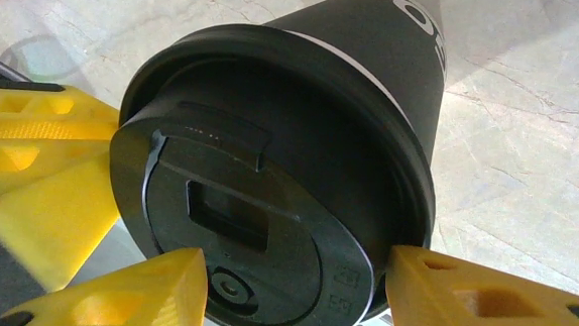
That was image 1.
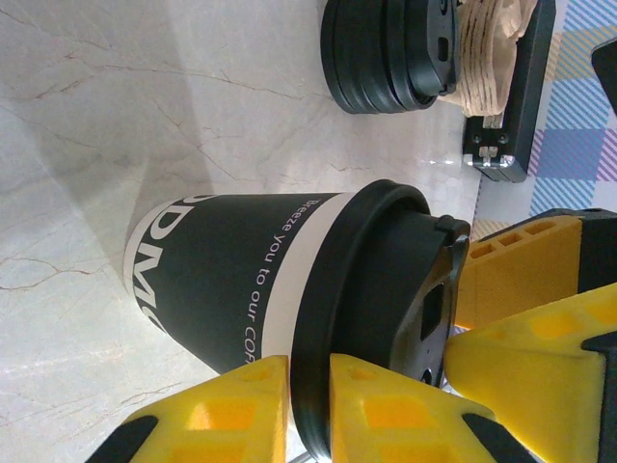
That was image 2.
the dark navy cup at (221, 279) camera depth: 0.117 m
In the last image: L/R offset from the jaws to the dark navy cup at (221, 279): left by 0.026 m
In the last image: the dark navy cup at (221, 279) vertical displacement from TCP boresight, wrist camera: up by 0.008 m
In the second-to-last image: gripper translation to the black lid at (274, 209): left by 0.004 m / up by 0.021 m / back by 0.004 m
